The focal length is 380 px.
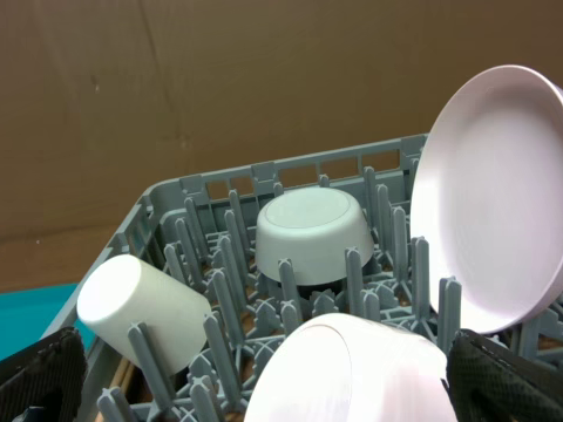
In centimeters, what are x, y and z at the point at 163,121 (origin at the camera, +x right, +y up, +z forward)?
(-18.0, 13.7, 57.3)

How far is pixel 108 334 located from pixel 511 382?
10.14 inches

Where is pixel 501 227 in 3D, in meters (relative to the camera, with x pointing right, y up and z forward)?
(0.158, -0.012, 0.280)

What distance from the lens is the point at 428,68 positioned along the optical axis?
1.796 ft

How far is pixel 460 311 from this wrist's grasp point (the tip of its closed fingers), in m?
0.22

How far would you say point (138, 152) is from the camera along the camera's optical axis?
594mm

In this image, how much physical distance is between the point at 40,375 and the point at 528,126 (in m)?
0.29

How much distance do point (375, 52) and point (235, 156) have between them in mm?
255

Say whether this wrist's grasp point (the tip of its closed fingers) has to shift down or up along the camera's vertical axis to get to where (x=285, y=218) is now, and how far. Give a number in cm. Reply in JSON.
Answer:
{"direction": "up", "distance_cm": 2.8}

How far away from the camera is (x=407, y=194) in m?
0.49

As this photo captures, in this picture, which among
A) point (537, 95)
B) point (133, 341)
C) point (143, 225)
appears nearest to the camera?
point (537, 95)

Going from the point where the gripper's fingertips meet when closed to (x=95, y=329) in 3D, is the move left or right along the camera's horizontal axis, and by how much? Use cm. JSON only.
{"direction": "left", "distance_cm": 12.6}

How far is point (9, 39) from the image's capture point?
1.684 feet

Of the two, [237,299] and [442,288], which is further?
[237,299]

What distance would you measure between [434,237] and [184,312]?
0.733 feet

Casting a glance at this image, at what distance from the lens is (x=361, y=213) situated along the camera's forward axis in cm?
34.1

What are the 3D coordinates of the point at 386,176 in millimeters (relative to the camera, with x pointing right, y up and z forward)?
(131, 44, 485)

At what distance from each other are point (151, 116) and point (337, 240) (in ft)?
1.27

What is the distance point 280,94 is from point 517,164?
362 mm

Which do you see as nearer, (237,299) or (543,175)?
(543,175)

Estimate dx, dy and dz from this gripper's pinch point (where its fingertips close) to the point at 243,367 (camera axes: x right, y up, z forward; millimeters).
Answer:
(-28, -99, 227)

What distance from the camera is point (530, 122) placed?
0.25 m

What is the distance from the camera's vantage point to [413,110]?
573 millimetres

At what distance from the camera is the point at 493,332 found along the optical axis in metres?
0.24

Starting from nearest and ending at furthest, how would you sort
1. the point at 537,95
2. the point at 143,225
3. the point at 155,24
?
the point at 537,95
the point at 143,225
the point at 155,24

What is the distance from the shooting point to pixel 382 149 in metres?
0.47

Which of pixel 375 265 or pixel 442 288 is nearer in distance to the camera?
pixel 442 288
